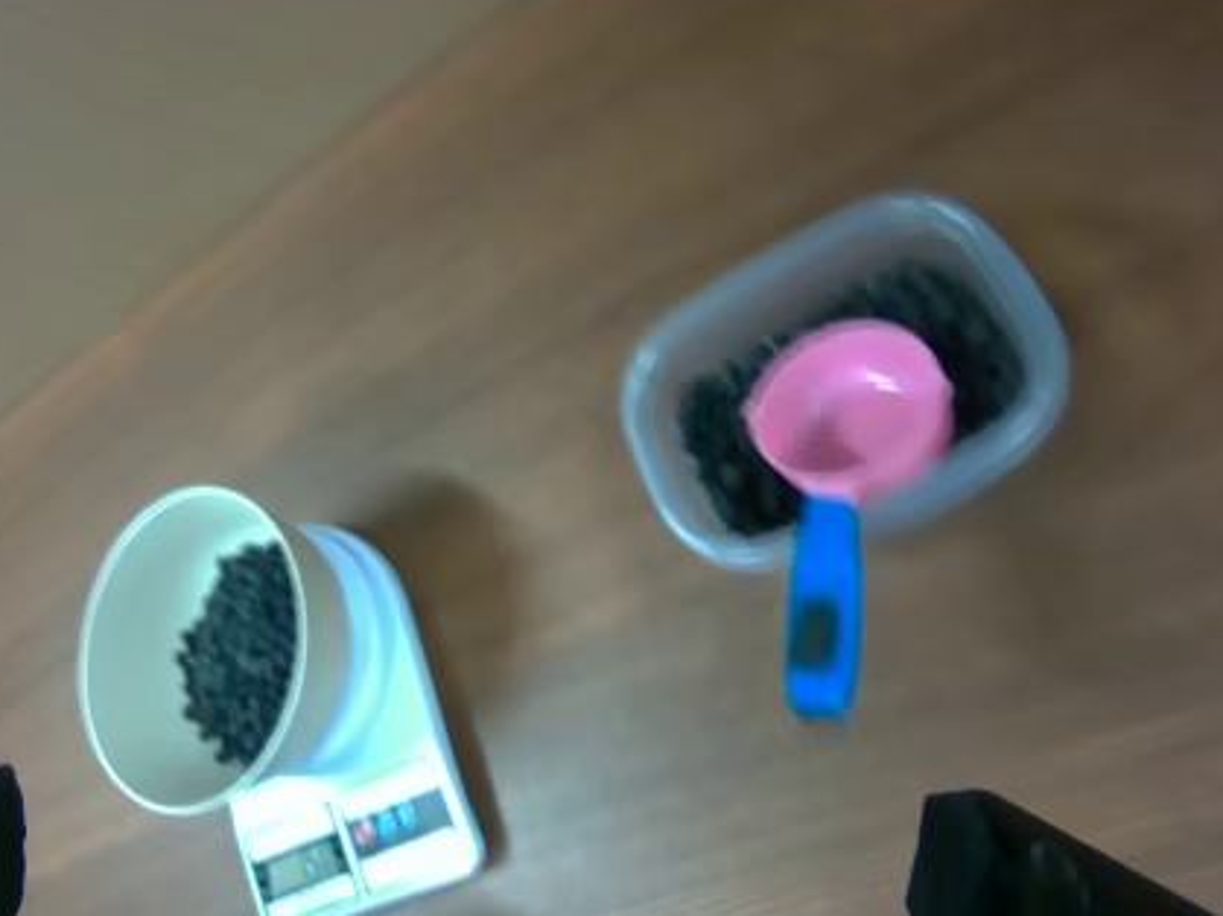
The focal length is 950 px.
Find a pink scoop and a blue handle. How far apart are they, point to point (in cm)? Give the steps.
Pink scoop: at (847, 412), depth ≈ 39.3 cm
Blue handle: at (827, 561), depth ≈ 34.4 cm
Offset across the image ≈ 6.4 cm
Depth offset = 39.3 - 34.4 = 4.9 cm
Total distance = √(offset across the image² + depth offset²) = √(6.4² + 4.9²) = 8.1 cm
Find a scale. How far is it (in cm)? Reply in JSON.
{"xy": [354, 827], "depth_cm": 51.3}
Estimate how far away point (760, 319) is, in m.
0.41
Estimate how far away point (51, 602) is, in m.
0.73
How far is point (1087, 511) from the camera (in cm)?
38.1
